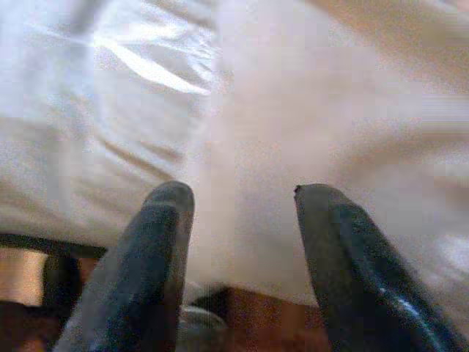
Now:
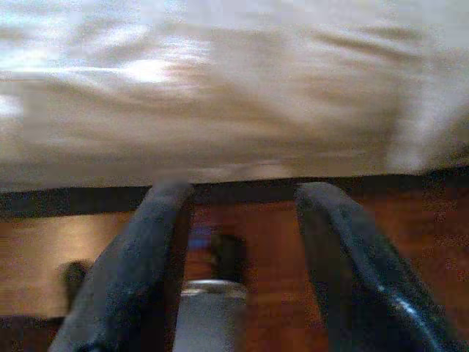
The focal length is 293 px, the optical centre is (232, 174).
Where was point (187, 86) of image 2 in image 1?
out of view
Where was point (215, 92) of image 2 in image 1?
out of view
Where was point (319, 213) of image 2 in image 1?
on the gripper
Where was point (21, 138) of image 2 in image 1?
out of view
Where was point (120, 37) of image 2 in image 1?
out of view
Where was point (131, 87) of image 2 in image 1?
out of view
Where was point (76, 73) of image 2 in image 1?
out of view
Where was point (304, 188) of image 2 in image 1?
on the gripper
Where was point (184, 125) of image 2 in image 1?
out of view
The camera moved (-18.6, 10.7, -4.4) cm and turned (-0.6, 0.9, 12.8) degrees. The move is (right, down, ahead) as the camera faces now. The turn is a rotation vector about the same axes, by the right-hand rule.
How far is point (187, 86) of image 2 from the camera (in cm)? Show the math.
In image 1: out of view, so can't triangulate
Depth by eye ~ 26.4 cm
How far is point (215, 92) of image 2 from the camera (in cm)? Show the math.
In image 1: out of view, so can't triangulate
Depth by eye ~ 26.9 cm
